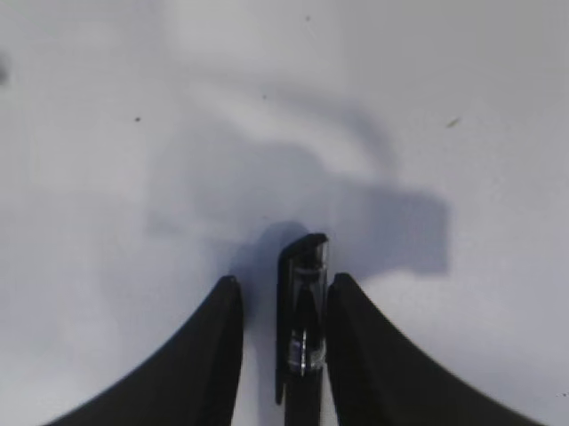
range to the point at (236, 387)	10.5 cm.
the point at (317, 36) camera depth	11.3 cm.
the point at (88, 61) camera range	11.2 cm.
